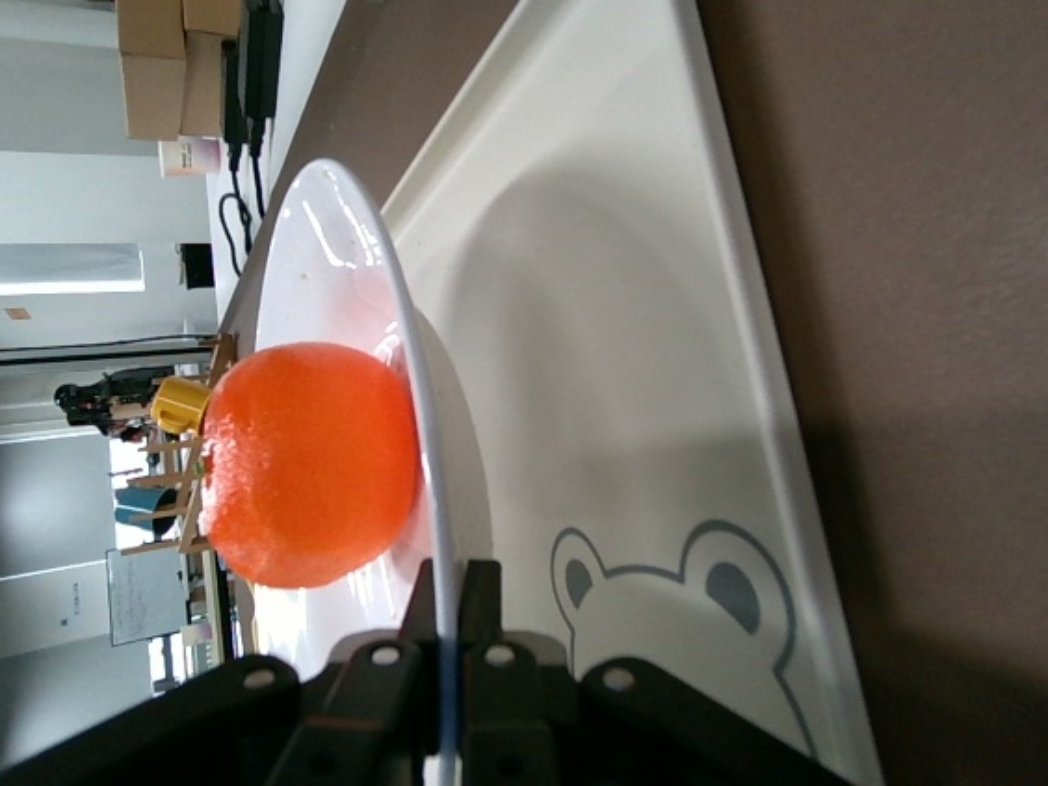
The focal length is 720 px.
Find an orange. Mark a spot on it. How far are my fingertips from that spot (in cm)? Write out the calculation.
Where the fingertips would meet: at (464, 605), depth ≈ 16.4 cm
Orange: at (307, 428), depth ≈ 19.8 cm
Ahead = object depth − fingertip depth = 19.8 − 16.4 = 3.4 cm
Right of the fingertips ≈ -4.5 cm
Down from the fingertips ≈ -3.6 cm
Distance = √(ahead² + right² + down²) = √(3.4² + (-4.5)² + (-3.6)²) = 6.7 cm
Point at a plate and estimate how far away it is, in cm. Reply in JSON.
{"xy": [567, 214], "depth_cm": 21.6}
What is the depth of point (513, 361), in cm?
25.3
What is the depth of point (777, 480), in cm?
14.1
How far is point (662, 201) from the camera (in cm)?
17.7
